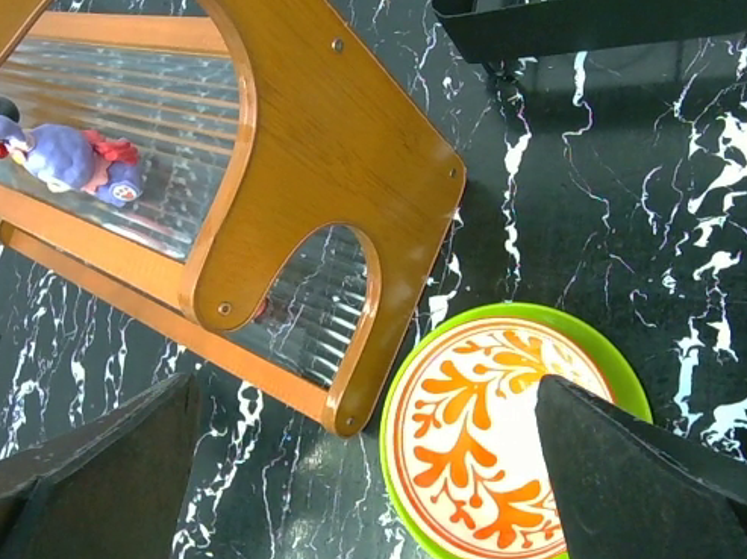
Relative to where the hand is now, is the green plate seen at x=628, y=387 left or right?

right

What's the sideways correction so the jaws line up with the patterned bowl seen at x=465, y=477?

right 5.2 centimeters

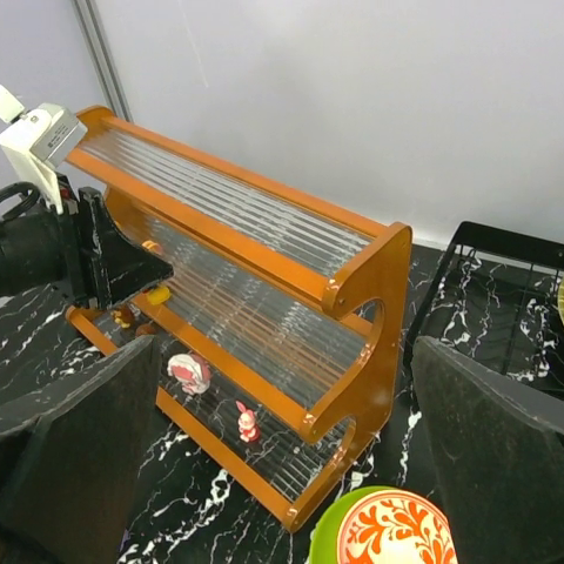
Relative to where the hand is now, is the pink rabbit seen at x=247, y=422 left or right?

left

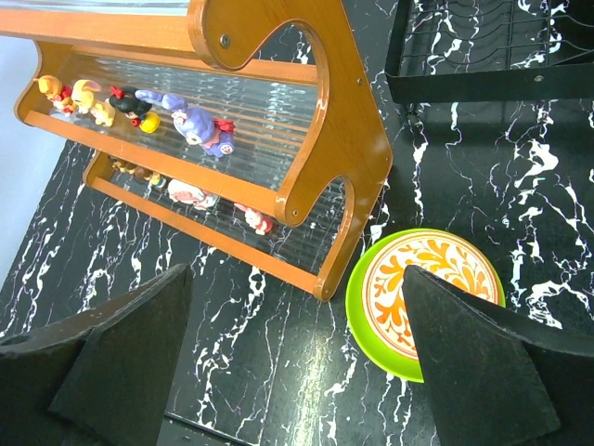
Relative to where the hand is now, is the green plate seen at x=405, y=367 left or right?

right

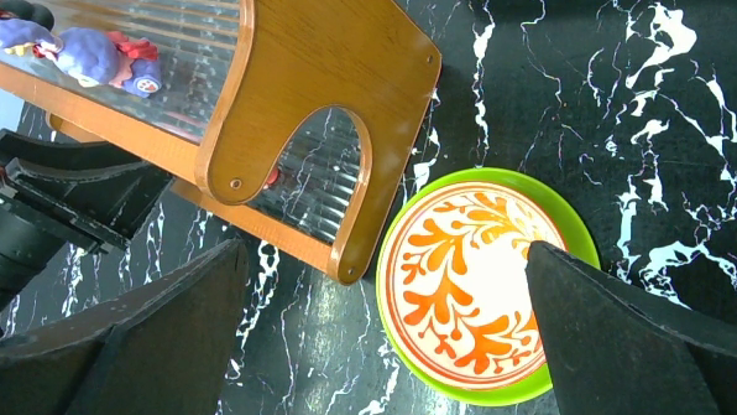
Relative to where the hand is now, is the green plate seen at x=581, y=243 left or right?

right

